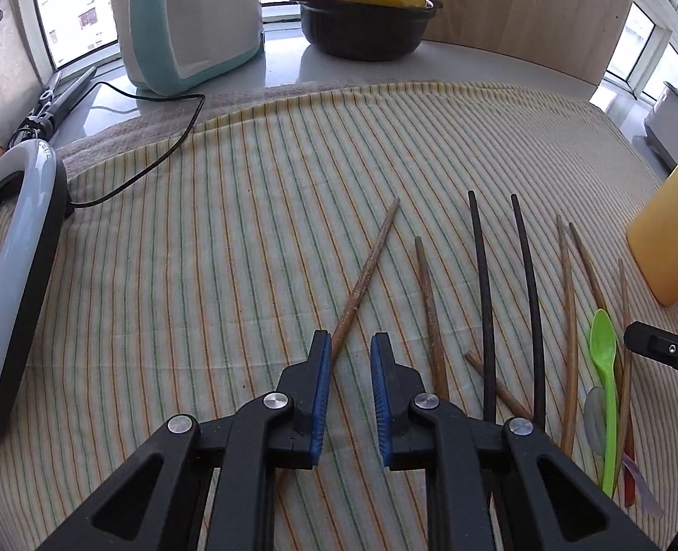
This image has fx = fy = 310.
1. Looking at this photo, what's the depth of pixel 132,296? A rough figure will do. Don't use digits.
Fourteen centimetres
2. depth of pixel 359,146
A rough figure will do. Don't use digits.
Twenty-one centimetres
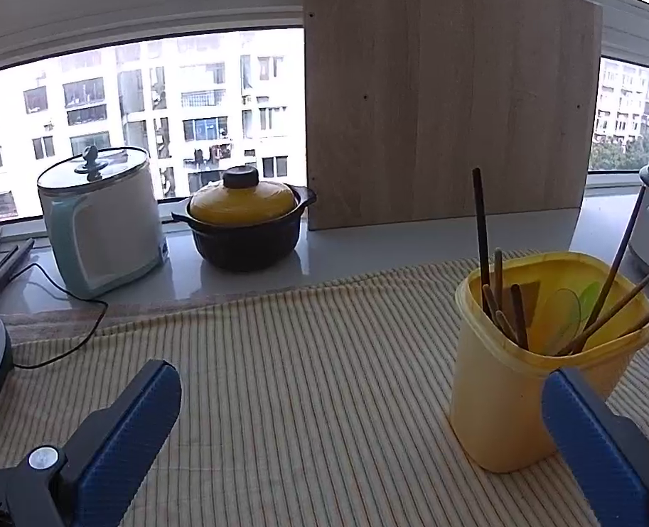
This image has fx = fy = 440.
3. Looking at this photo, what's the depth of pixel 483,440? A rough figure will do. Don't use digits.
Thirty centimetres
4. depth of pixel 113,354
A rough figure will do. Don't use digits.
Forty-three centimetres
